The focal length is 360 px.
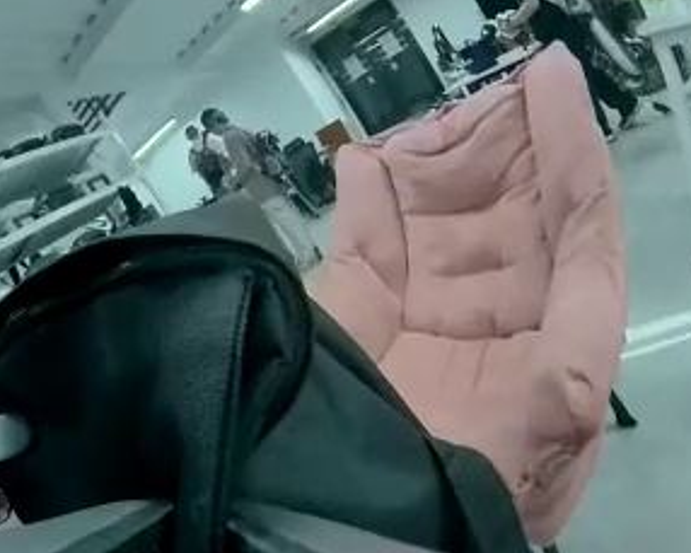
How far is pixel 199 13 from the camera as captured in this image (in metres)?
3.598

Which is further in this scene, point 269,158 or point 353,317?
point 269,158

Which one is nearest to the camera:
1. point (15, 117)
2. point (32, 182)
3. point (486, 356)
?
point (486, 356)

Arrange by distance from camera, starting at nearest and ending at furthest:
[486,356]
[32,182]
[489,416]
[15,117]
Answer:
[489,416], [486,356], [32,182], [15,117]

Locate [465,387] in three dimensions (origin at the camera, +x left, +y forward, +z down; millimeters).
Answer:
(-254, 776, 219)

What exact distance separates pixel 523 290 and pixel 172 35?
457.0 centimetres

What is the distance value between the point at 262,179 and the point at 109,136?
1.301 metres

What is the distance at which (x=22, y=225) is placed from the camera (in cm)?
165.8

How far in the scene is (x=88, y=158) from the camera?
2369mm

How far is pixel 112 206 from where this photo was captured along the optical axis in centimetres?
229.1

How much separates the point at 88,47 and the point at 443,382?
12.294 ft

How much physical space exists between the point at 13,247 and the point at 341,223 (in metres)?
1.914

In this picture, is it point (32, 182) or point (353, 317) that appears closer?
point (353, 317)

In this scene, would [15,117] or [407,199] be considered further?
[15,117]

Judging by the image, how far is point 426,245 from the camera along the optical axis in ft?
3.215

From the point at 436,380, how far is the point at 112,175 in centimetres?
278.0

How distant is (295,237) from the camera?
3.282 meters

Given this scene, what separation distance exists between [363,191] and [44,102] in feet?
10.452

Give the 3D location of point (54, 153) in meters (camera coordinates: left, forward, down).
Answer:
(1.826, 1.857, -0.915)

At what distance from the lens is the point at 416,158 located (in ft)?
3.112

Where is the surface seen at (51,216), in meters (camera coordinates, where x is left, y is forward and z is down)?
(1.713, 1.717, -0.435)

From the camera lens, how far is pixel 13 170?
62.46 inches

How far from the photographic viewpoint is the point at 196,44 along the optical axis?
13.825 ft
